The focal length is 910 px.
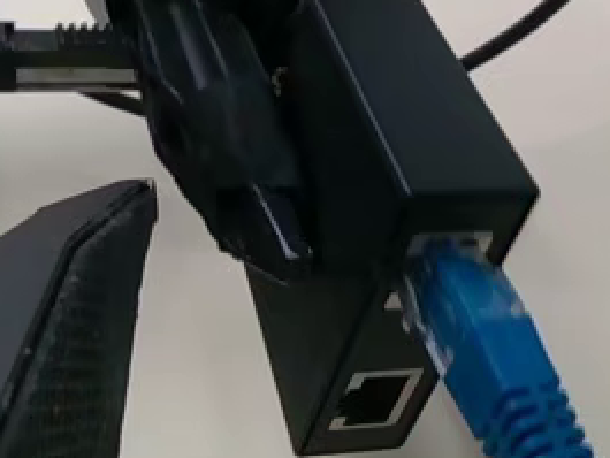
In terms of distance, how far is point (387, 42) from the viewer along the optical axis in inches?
5.00

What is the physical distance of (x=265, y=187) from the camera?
0.128 meters

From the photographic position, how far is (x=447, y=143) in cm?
11.4

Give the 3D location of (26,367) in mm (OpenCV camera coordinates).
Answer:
(-20, 10, 67)

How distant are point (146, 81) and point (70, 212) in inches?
2.81

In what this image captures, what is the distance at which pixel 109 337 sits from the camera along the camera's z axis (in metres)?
0.082

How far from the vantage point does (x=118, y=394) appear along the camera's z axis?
0.279ft

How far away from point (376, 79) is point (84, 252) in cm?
5.4

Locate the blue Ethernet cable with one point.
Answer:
(514,378)

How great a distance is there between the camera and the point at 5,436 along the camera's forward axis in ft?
0.204

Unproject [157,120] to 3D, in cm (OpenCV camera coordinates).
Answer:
(-2.4, -1.8, 15.0)

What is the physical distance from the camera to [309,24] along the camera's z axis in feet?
0.434

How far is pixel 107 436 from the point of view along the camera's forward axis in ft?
0.266

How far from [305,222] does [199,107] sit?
2.5 centimetres
